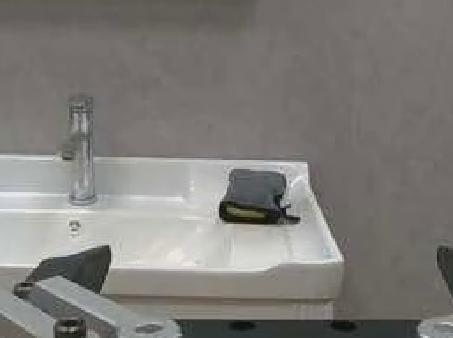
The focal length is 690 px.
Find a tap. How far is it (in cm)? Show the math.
Position in the image: (80, 141)
Opposite edges: (75, 95), (79, 204)
Size in pixels = sqrt((79 - 75)^2 + (204 - 95)^2) = 109 px
Actual size: about 19.5 cm
Distance from the camera = focal length * actual size / size in pixels = 690 * 19.5 / 109 = 123.4 cm
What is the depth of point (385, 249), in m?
1.315
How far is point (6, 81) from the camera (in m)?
1.260
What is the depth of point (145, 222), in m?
1.169
